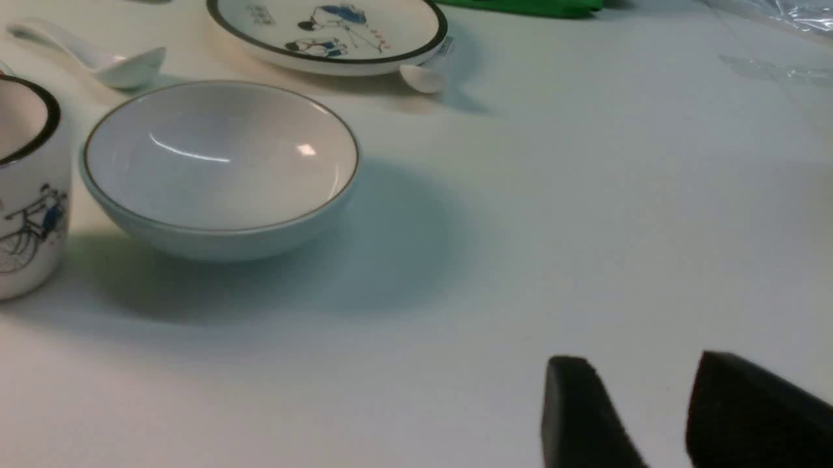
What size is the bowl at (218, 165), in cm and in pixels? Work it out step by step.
Real span ~ 12.3 cm
Opposite edges: (81, 170), (362, 170)
Span in the image = 362 - 81 = 281 px
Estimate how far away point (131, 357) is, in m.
0.246
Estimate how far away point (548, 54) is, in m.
0.537
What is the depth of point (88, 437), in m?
0.218
